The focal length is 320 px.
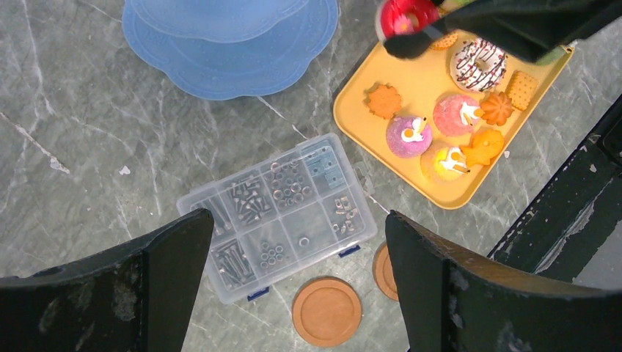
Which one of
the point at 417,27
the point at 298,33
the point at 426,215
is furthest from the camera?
the point at 426,215

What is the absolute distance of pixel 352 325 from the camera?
41.2cm

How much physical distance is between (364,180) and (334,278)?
13.3 cm

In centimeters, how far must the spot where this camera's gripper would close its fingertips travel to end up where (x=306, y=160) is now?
22.5

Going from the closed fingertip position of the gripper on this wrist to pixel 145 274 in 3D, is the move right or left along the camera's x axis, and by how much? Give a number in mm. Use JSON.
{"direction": "left", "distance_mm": 41}

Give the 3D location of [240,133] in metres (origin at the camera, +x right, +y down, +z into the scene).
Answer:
(-0.089, -0.057, 0.402)

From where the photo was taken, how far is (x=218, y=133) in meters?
0.399

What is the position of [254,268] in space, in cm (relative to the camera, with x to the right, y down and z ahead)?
(-6.4, 10.4, 36.4)

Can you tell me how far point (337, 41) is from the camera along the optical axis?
414 mm

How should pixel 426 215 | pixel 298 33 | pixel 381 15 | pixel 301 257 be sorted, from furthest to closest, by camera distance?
pixel 426 215 > pixel 298 33 > pixel 301 257 > pixel 381 15

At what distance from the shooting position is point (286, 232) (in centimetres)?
36.9

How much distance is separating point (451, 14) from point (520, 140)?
0.266 metres

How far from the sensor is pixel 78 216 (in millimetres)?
384

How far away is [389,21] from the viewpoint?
31.1 cm

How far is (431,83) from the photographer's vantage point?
1.384 feet

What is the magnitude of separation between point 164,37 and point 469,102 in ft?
1.271

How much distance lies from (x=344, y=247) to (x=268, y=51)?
26.0 centimetres

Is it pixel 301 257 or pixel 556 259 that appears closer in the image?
pixel 301 257

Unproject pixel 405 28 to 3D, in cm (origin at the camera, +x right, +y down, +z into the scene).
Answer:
(9.2, -14.3, 30.3)

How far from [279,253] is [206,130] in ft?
0.581

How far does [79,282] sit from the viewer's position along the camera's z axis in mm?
65

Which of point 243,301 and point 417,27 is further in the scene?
point 243,301

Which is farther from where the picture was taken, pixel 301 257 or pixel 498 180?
pixel 498 180

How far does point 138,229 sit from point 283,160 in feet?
0.662

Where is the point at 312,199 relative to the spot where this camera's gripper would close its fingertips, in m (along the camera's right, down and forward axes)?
(0.008, 0.007, 0.223)

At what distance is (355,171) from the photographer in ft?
1.368

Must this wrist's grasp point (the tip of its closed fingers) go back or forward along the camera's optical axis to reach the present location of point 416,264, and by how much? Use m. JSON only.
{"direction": "back", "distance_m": 0.042}
